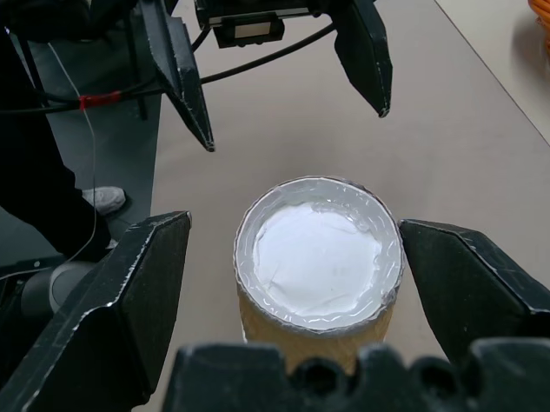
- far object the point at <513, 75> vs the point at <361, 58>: point at <513, 75>
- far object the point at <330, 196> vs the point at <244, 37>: point at <244, 37>
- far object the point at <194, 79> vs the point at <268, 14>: point at <268, 14>
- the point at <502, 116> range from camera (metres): 0.36
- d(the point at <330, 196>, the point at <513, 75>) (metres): 0.42
